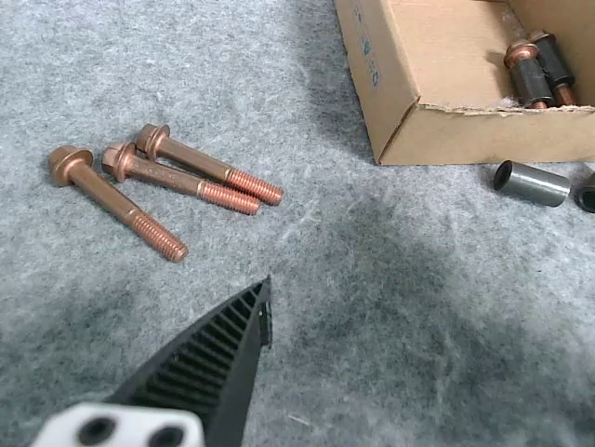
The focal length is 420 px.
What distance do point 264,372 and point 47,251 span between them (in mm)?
108

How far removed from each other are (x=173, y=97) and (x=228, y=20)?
0.244 feet

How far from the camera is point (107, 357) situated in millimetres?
168

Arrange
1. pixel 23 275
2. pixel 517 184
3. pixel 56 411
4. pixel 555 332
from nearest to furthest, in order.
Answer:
pixel 56 411, pixel 23 275, pixel 555 332, pixel 517 184

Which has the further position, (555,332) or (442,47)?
(442,47)

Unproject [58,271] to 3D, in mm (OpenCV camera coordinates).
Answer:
(-103, 21, 181)

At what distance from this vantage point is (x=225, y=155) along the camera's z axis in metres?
0.222

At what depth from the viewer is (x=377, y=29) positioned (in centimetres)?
22.1

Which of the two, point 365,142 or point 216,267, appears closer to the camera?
point 216,267

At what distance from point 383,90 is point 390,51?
0.061 ft

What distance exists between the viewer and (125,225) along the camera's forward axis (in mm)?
195

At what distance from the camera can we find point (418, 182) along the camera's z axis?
233 mm

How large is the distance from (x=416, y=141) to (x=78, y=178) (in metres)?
0.164

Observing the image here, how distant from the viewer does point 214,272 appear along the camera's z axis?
191 mm

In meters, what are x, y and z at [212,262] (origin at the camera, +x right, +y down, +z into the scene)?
(-0.039, 0.018, 0.193)

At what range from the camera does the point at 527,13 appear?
1.019ft

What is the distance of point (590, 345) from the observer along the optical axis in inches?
7.98

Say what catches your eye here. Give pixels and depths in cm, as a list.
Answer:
- loose sleeve (530, 182): 22.8 cm
